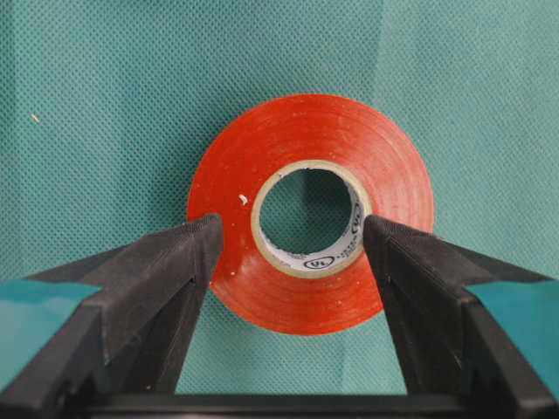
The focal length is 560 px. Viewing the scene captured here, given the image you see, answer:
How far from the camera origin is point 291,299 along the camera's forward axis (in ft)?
0.562

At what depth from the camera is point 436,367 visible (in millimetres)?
124

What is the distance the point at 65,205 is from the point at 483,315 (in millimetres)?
133

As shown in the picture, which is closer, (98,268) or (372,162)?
(98,268)

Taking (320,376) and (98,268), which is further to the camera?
(320,376)

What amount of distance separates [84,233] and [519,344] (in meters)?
0.135

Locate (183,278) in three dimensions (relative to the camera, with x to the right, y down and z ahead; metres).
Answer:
(-0.020, 0.017, 0.130)

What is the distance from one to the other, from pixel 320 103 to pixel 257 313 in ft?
0.218

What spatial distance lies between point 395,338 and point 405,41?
0.308 feet

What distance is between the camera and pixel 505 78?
7.16 inches

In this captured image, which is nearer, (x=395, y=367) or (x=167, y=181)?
(x=167, y=181)

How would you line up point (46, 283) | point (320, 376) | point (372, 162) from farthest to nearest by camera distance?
point (320, 376) > point (372, 162) > point (46, 283)

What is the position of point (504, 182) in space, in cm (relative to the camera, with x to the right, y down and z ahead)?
(8.0, -0.8, 18.9)

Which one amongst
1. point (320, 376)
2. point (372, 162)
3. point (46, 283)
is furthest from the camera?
point (320, 376)

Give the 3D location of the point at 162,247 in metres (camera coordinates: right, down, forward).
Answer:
(-0.025, 0.010, 0.128)

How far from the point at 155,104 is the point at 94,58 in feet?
0.074

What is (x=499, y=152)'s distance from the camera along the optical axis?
187 mm

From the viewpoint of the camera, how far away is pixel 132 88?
171 millimetres

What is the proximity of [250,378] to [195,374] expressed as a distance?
0.75 inches

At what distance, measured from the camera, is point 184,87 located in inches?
6.80

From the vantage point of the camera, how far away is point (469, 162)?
7.35 inches

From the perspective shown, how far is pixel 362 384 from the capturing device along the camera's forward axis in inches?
7.83

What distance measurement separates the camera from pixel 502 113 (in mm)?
184
